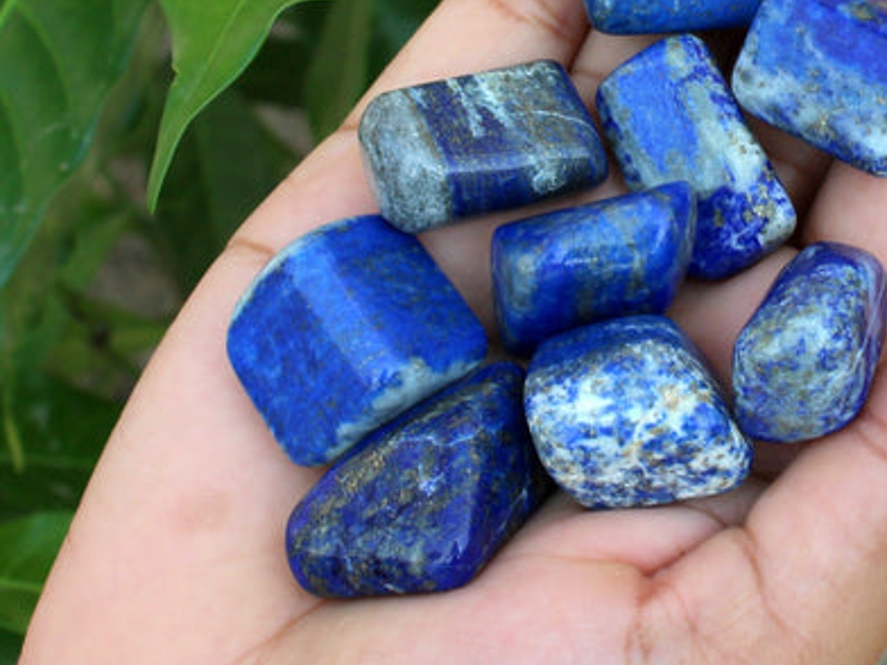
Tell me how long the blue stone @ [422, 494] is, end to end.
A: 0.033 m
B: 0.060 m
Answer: A
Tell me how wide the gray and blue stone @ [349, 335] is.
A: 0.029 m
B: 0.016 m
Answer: A
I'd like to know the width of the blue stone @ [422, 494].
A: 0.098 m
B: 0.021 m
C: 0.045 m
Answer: B
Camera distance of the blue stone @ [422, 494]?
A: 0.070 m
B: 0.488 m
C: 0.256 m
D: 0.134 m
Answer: C
